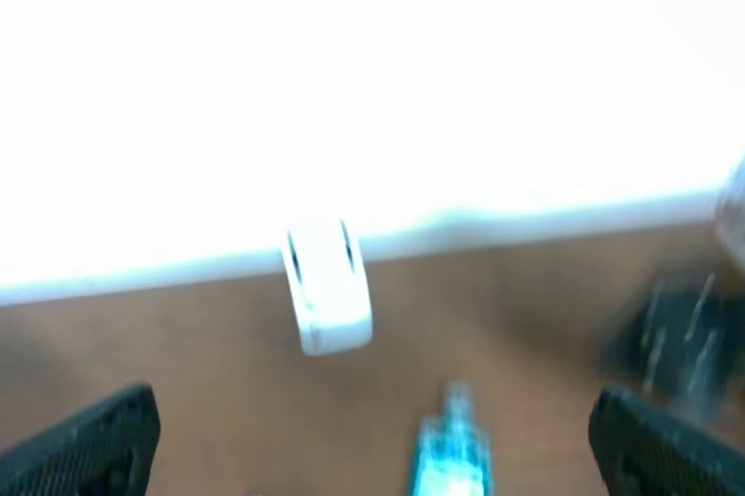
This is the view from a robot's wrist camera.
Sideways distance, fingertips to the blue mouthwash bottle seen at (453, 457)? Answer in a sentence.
Measured left/right from the fingertips, the blue mouthwash bottle seen at (453, 457) sits 8.4 cm right.
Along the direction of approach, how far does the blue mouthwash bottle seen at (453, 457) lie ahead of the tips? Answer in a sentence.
In the gripper's forward direction, the gap from the tips to the blue mouthwash bottle seen at (453, 457) measures 24.6 cm.
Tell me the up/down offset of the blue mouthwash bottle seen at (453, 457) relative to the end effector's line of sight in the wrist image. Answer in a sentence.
In the end effector frame, the vertical misalignment between the approach axis and the blue mouthwash bottle seen at (453, 457) is 31.4 cm down.
